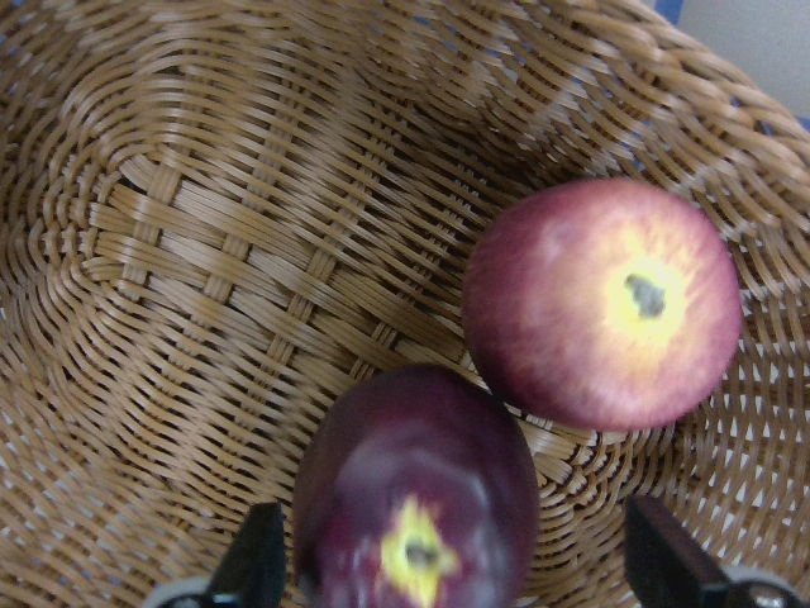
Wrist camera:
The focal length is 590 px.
Q1. For a straight-on approach to the basket seen at (251,190), what lateral and vertical repositioning does the gripper need first, in millimeters? Roughly is fine. Answer in JSON. Use signs: + is right and down.
A1. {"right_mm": -68, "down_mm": -94}

Q2. Lateral shift needed to align the end effector with the apple seen at (603,310), in millimeters? Roughly is fine. Answer in JSON. Count right as positive.
A2. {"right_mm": 38}

Q3. What is the depth gap between the gripper fingertips and the basket seen at (251,190), along the approach direction only, in millimeters? Roughly is fine. Answer in JSON.
A3. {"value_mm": 59}

